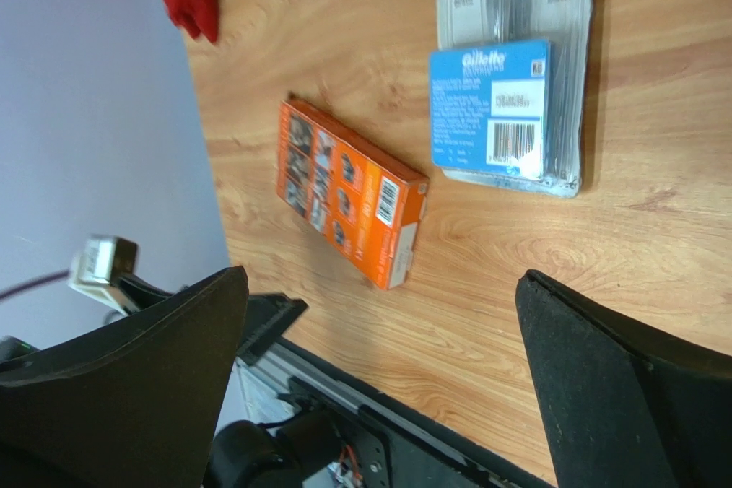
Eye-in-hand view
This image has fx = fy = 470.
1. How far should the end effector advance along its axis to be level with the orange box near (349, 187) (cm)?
18.1
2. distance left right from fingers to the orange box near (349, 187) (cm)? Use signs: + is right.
-2.5
